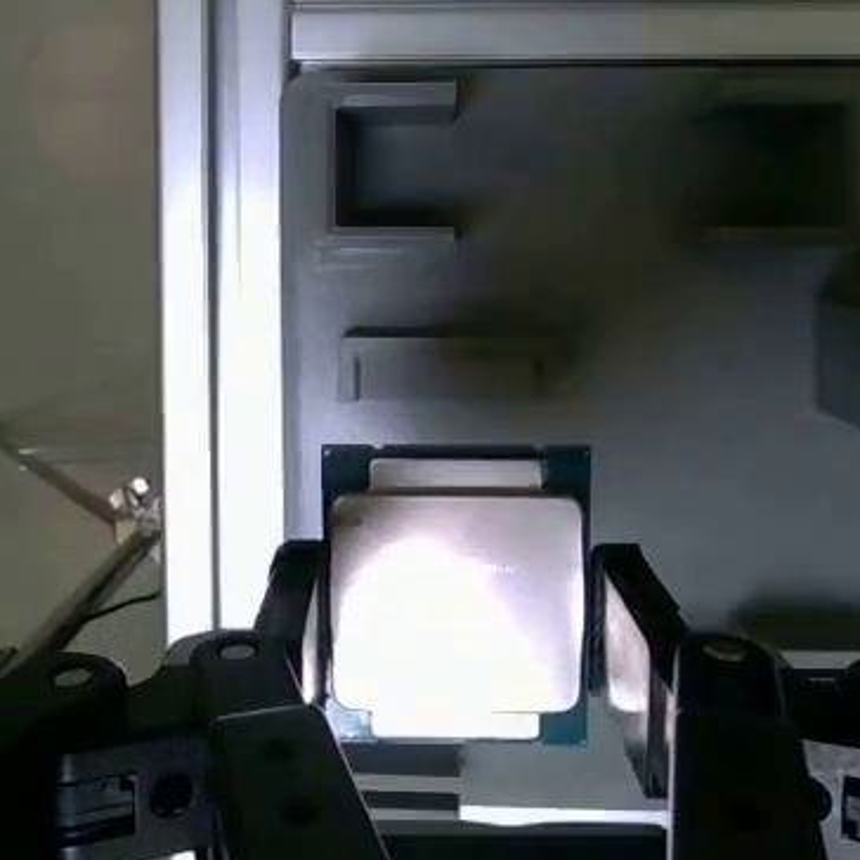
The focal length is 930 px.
Query: In the real world, how long is the grey holder block at (386,369) (mm)?
Result: 54
Query: What distance separates the grey holder block at (386,369) from the camera (mm)?
Result: 242
Query: What's the actual width across the grey holder block at (386,369) (mm)?
Result: 16
